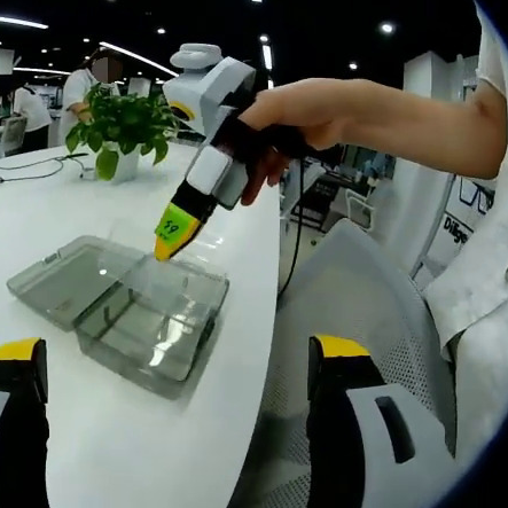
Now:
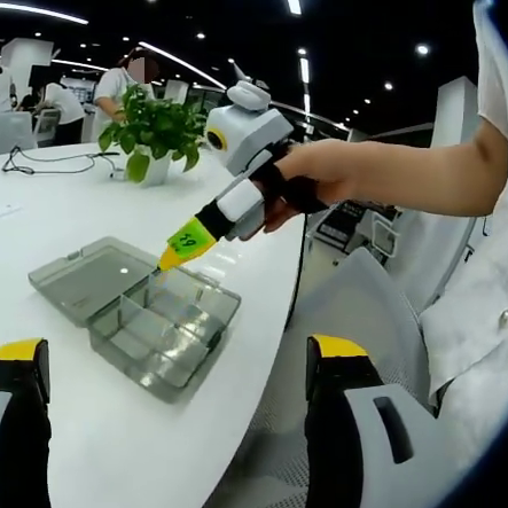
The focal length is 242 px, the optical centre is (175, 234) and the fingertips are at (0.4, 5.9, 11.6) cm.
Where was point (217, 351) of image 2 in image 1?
[212, 339]
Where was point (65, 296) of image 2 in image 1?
[47, 301]
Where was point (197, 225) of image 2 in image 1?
[176, 210]
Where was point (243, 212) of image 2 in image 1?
[216, 180]
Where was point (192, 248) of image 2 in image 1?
[177, 233]
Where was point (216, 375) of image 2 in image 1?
[214, 364]
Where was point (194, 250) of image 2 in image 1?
[180, 235]
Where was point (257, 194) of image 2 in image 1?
[226, 157]
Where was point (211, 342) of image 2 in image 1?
[205, 330]
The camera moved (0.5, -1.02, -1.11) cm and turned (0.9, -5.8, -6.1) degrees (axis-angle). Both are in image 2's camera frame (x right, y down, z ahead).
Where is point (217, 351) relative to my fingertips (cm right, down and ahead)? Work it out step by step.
Match in image 1: (212, 339)
Lens distortion: too large to triangulate
Estimated depth ≈ 27.1 cm
Right of the camera ≈ 5.2 cm
Down from the camera ≈ 14.4 cm
From the fingertips = (right, down, depth) - fingertips = (5.2, 14.4, 27.1) - (0.4, 5.9, 11.6) = (4.8, 8.5, 15.5) cm
If I closed now, would that point be between the fingertips? no
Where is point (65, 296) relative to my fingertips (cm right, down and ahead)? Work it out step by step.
Match in image 1: (47, 301)
Lens distortion: too large to triangulate
Estimated depth ≈ 26.2 cm
Right of the camera ≈ -13.1 cm
Down from the camera ≈ 7.3 cm
From the fingertips = (right, down, depth) - fingertips = (-13.1, 7.3, 26.2) - (0.4, 5.9, 11.6) = (-13.5, 1.4, 14.6) cm
If I closed now, would that point be between the fingertips? no
